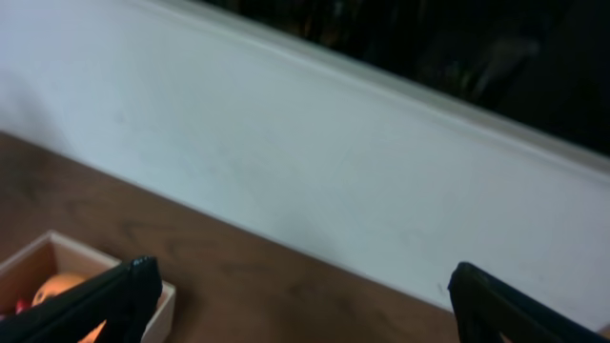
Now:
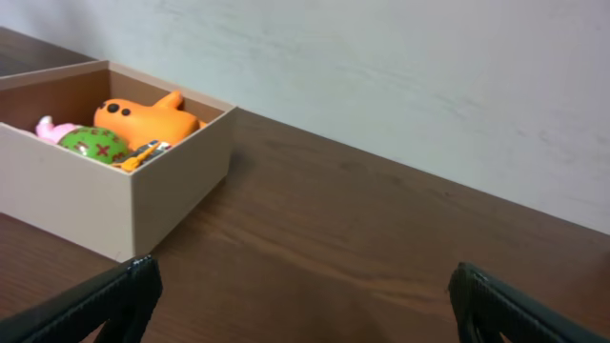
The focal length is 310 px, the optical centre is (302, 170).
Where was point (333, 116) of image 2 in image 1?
[290, 229]
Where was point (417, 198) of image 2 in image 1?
[360, 330]
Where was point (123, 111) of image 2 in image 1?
hidden
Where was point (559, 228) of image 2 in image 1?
out of view
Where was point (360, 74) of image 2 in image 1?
[315, 199]
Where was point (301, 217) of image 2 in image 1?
out of view
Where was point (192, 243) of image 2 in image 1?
out of view
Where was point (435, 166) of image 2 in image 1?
[386, 279]
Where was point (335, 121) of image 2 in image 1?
[292, 233]
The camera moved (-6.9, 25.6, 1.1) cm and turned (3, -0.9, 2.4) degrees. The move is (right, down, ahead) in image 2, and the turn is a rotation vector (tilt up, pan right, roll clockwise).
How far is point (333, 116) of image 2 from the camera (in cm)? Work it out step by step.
Match in image 1: (290, 229)
Lens distortion: small
With the camera's turn undone = (290, 229) rotated by (-3, 0.9, -2.4) degrees = (298, 246)
Shift in y = 246 - 116 = 130 px
Pixels from centre = 246 - 170 = 76 px
Depth = (focal length * move down - pixels from centre * move ahead) / shift = (310 * 25.6 - 76 * 1.1) / 130 = (7936 - 83.6) / 130 = 7852.4 / 130 = 60.4 cm
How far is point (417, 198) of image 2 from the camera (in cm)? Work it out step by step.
Match in image 1: (360, 330)
Lens distortion: small
With the camera's turn undone = (360, 330) rotated by (-3, 0.9, -2.4) degrees = (374, 349)
Shift in y = 349 - 198 = 151 px
Pixels from centre = 349 - 170 = 179 px
Depth = (focal length * move down - pixels from centre * move ahead) / shift = (310 * 25.6 - 179 * 1.1) / 151 = (7936 - 196.9) / 151 = 7739.1 / 151 = 51.3 cm
